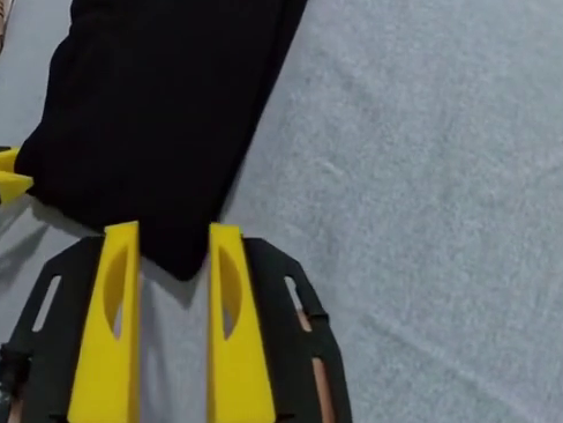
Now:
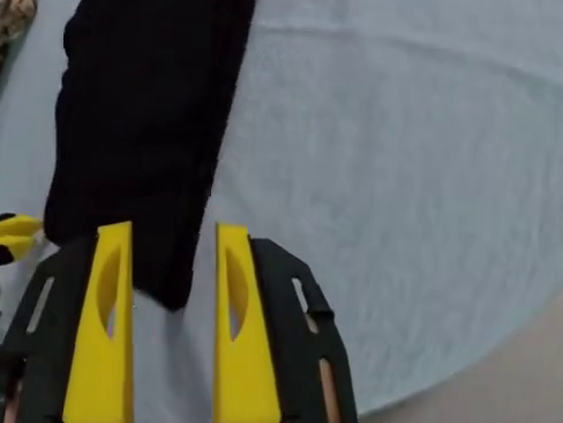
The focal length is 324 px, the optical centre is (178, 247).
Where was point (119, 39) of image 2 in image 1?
[80, 166]
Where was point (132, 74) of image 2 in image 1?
[88, 223]
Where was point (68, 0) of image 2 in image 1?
[36, 57]
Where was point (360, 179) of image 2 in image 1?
out of view
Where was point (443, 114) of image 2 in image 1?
[401, 406]
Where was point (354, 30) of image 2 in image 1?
[347, 287]
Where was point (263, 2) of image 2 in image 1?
[255, 200]
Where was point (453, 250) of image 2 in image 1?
out of view
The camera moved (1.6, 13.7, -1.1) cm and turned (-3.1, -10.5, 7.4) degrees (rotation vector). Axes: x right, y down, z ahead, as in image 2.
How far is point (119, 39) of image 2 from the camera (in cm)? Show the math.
Same point in image 1: (80, 166)
Lens distortion: too large to triangulate
Depth ≈ 29.6 cm
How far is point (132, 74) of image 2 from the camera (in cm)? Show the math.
Same point in image 1: (88, 223)
Lens distortion: too large to triangulate
Depth ≈ 28.6 cm
